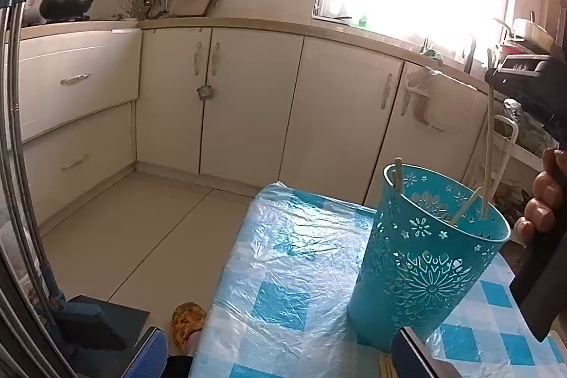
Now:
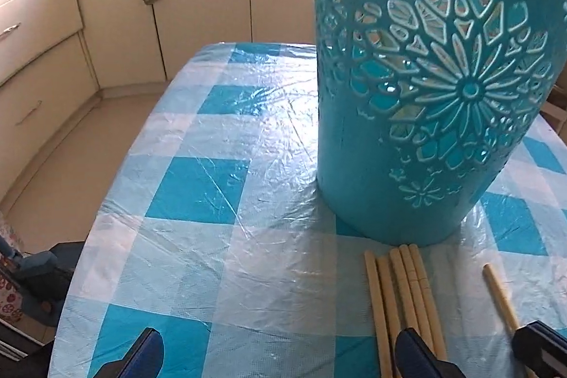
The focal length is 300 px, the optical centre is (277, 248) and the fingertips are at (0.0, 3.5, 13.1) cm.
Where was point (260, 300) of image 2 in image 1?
[319, 372]
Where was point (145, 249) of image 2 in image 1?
[253, 336]
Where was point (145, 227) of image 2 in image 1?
[252, 323]
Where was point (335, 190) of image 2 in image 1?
[358, 319]
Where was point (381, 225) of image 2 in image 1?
[381, 340]
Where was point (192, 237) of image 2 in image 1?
[281, 334]
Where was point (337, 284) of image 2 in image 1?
[356, 368]
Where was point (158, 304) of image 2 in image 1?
[264, 367]
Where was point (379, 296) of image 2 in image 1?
[385, 375]
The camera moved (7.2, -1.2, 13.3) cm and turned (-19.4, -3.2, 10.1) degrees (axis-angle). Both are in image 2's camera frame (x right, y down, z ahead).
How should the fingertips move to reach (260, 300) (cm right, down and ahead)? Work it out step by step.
Match in image 1: (319, 372)
Lens distortion: too large to triangulate
Estimated depth ≈ 13.8 cm
Right of the camera = (x − centre x) × depth ÷ focal length = (260 − 277) × 13.8 ÷ 300 = -0.8 cm
Down from the camera = (y − centre y) × depth ÷ focal length = (300 − 248) × 13.8 ÷ 300 = 2.4 cm
Offset = (right, down, depth) − fingertips = (-0.8, 2.4, 13.8) − (0.0, 3.5, 13.1) = (-0.8, -1.1, 0.7) cm
If I closed now, would that point be between the fingertips? maybe
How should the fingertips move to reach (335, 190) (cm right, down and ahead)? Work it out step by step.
Match in image 1: (358, 319)
Lens distortion: too large to triangulate
Estimated depth ≈ 15.6 cm
Right of the camera = (x − centre x) × depth ÷ focal length = (335 − 277) × 15.6 ÷ 300 = 3.0 cm
Down from the camera = (y − centre y) × depth ÷ focal length = (190 − 248) × 15.6 ÷ 300 = -3.0 cm
Offset = (right, down, depth) − fingertips = (3.0, -3.0, 15.6) − (0.0, 3.5, 13.1) = (3.0, -6.5, 2.5) cm
If I closed now, would that point be between the fingertips? no
